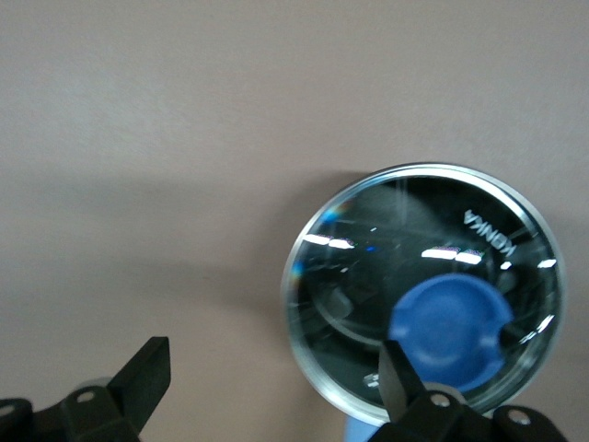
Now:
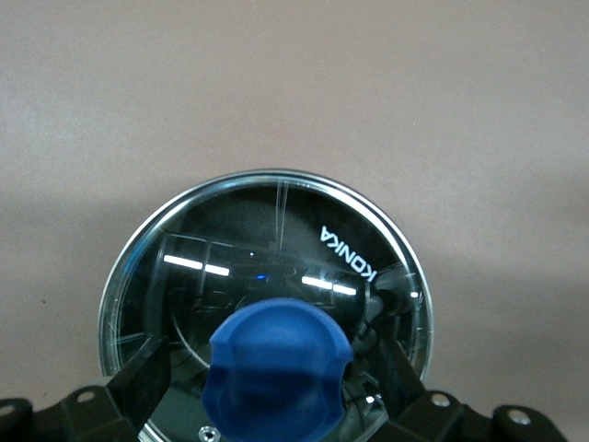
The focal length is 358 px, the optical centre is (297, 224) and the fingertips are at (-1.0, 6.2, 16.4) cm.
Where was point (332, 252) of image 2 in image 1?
[473, 233]
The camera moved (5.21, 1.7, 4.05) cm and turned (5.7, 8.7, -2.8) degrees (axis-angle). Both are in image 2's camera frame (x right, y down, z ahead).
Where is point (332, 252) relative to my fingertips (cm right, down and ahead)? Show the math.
Same point in image 1: (473, 233)
Lens distortion: small
With the camera's turn undone = (473, 233) rotated by (-5.7, -8.7, 2.8) degrees = (409, 274)
Disparity in x = 409 − 332 = 77 px
Pixels from centre = 409 − 297 = 112 px
Depth = (focal length × move right − pixels from centre × move ahead) ÷ disparity = (358 × 5.21 − 112 × 4.05) ÷ 77 = (1865.18 − 453.6) ÷ 77 = 1411.58 ÷ 77 = 18.3 cm
Right of the camera = (x − centre x) × depth ÷ focal length = (332 − 297) × 18.3 ÷ 358 = 1.8 cm
Down from the camera = (y − centre y) × depth ÷ focal length = (252 − 224) × 18.3 ÷ 358 = 1.4 cm
From the fingertips = (right, down, depth) − fingertips = (1.8, 1.4, 18.3) − (-1.0, 6.2, 16.4) = (2.8, -4.8, 1.9) cm
If I closed now, would that point be between the fingertips? no
